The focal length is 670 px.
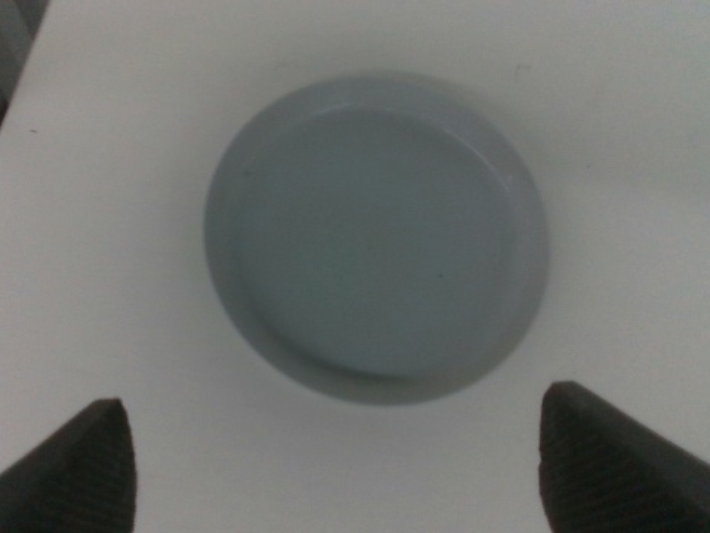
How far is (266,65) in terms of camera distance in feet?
1.349

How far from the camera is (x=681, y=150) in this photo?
0.436 m

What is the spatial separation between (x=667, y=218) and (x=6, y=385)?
380 mm

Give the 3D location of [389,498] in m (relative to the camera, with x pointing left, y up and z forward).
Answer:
(-0.017, -0.114, 0.332)

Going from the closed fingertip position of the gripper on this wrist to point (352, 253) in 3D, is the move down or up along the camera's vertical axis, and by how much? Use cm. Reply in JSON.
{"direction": "up", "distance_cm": 3.8}

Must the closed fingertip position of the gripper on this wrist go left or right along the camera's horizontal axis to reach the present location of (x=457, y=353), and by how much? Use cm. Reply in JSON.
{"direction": "right", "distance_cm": 5.7}

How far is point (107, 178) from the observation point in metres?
0.368

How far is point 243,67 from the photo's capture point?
40.8 centimetres

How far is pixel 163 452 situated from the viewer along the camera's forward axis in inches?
12.69

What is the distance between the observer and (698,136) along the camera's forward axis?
442 mm

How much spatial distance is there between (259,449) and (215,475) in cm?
2.4

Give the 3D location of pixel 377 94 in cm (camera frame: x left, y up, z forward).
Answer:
(-1.4, 10.4, 40.6)

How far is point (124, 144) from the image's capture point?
37.7 cm

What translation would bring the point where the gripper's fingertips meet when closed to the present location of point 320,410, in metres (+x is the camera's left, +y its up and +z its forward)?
(0.016, -0.043, 0.222)

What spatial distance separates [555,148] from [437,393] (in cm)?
17.6

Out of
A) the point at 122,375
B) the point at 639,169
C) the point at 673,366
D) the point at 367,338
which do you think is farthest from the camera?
the point at 639,169

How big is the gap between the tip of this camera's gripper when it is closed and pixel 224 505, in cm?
22.4

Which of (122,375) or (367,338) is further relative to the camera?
(367,338)

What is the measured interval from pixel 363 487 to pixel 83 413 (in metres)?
0.246

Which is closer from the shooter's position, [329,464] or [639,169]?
[329,464]

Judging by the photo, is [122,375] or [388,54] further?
[388,54]

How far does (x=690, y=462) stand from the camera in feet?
0.295

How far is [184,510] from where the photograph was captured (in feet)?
1.033

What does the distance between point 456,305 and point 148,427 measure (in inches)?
6.83

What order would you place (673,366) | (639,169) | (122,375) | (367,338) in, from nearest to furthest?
(122,375) → (367,338) → (673,366) → (639,169)

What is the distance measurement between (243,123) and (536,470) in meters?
0.250

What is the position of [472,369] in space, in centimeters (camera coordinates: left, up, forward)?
(-6.1, -5.4, 35.5)
